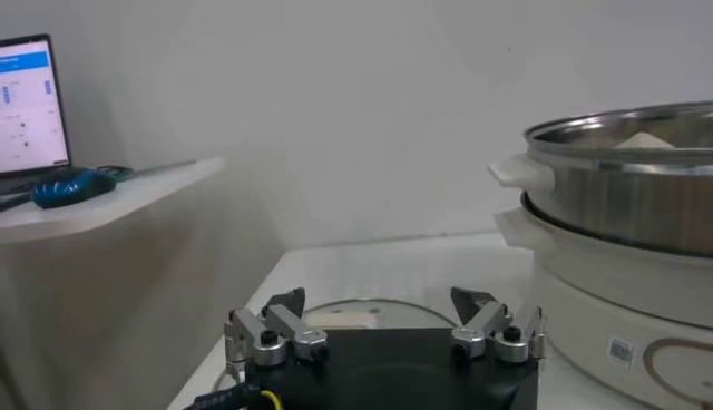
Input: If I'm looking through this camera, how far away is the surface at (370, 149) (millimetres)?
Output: 682 mm
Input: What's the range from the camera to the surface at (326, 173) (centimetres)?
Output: 70.3 cm
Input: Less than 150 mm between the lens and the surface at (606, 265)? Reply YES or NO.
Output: NO
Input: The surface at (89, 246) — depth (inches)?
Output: 31.3 in
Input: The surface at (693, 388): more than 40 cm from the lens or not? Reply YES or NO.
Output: NO
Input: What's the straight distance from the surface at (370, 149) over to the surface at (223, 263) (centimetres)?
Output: 39.6 cm
